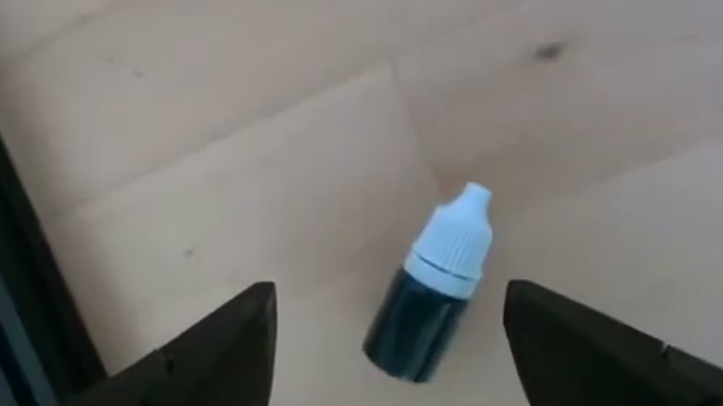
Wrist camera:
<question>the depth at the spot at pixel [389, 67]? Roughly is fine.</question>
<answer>~0.14 m</answer>
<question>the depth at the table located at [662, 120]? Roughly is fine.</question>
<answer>~0.13 m</answer>
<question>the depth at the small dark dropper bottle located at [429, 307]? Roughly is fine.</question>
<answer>~0.14 m</answer>
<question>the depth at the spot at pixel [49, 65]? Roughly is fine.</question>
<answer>~0.15 m</answer>
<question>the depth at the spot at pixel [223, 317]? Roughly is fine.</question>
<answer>~0.09 m</answer>
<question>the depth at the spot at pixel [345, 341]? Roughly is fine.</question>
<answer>~0.15 m</answer>
